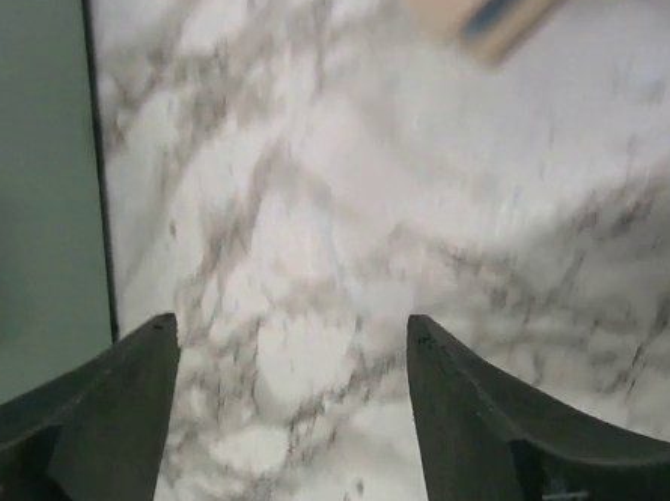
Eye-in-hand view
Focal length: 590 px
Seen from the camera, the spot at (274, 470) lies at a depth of 29.6 cm.
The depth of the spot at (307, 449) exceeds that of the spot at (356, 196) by 4.4 cm.
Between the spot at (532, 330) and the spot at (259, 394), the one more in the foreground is the spot at (532, 330).
